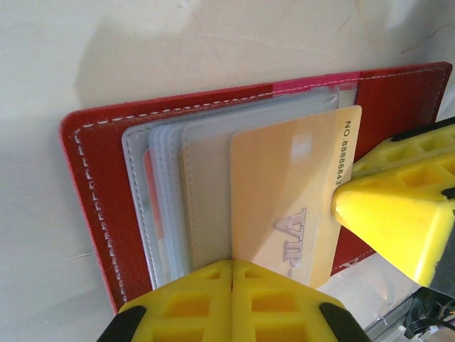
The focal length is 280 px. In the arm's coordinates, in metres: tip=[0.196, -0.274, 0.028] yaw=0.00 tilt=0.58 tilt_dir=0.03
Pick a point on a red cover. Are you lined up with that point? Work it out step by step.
Red cover: at (399, 99)
Spot straight below the gripper: (212, 252)
Gap right in the picture ≈ 0.090 m
Gap up in the picture ≈ 0.048 m
Picture right, in the arm's axes = (cos(yaw), sin(yaw)) = (cos(0.00), sin(0.00)) = (1.000, 0.000)
Picture up, in the arm's axes = (-sin(yaw), cos(yaw)) = (0.000, 1.000)
Move = gap right × picture right + gap up × picture up = 0.090 × (1.000, 0.000) + 0.048 × (0.000, 1.000) = (0.090, 0.048) m
Target = tip + move = (0.196, -0.274) + (0.090, 0.048) = (0.286, -0.226) m
Length of the move = √(0.090² + 0.048²) = 0.102 m
Lined up (within 0.02 m)? 0.102 ≥ 0.02, so no
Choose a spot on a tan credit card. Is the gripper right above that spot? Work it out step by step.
Tan credit card: at (289, 165)
Spot straight below the gripper: (212, 252)
Gap right in the picture ≈ 0.022 m
Gap up in the picture ≈ 0.035 m
Picture right, in the arm's axes = (cos(yaw), sin(yaw)) = (cos(0.00), sin(0.00)) = (1.000, 0.000)
Picture up, in the arm's axes = (-sin(yaw), cos(yaw)) = (0.000, 1.000)
Move = gap right × picture right + gap up × picture up = 0.022 × (1.000, 0.000) + 0.035 × (0.000, 1.000) = (0.022, 0.035) m
Target = tip + move = (0.196, -0.274) + (0.022, 0.035) = (0.218, -0.239) m
Length of the move = √(0.022² + 0.035²) = 0.041 m
Lined up (within 0.02 m)? 0.041 ≥ 0.02, so no
